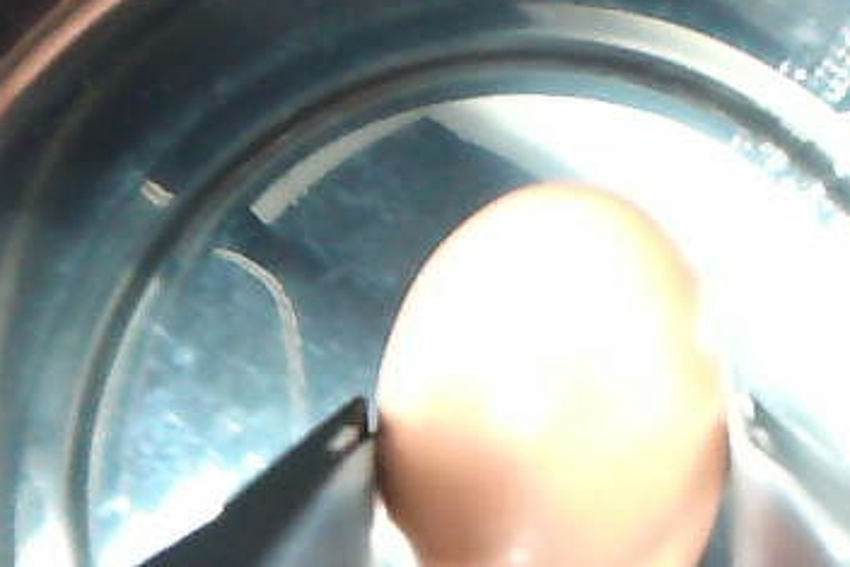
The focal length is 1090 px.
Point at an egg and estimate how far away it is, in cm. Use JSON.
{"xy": [554, 377], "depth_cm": 12.1}
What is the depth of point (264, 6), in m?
0.176
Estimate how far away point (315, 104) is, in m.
0.190
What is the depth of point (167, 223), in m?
0.186
